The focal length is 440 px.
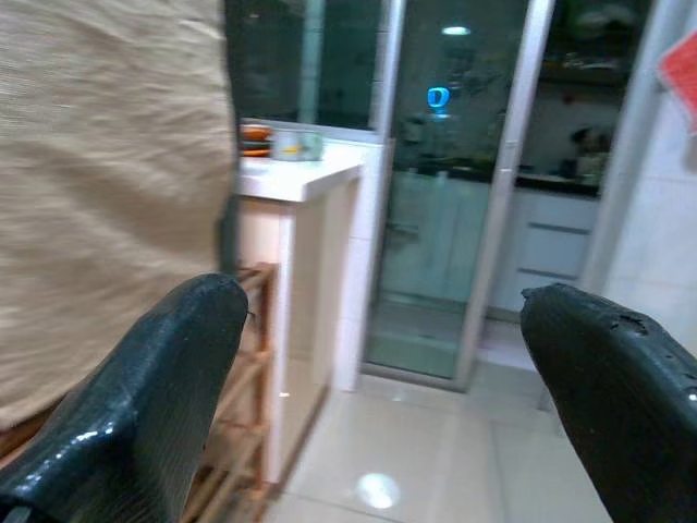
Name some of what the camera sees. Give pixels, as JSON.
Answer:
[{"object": "white counter", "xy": [310, 174]}]

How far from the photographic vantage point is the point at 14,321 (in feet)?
1.131

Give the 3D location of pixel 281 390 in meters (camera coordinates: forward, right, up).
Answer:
(0.934, -0.144, -0.285)

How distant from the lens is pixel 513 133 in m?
1.283

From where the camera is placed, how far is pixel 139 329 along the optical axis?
2.73 inches

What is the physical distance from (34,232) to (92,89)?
0.423 ft

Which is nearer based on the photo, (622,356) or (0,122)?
(622,356)

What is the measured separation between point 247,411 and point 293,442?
0.740 ft

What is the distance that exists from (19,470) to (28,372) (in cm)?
38.8

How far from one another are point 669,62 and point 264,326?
1.088 metres

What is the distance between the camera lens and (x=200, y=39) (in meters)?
0.506

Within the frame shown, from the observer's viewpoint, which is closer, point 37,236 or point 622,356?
point 622,356

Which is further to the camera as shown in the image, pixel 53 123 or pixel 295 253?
pixel 295 253

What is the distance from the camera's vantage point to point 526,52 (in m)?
1.209

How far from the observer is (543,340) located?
0.093m

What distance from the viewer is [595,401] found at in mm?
78

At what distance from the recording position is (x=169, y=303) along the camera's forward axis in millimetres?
77

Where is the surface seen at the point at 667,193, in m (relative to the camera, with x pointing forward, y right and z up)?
(1.103, 0.797, 0.156)
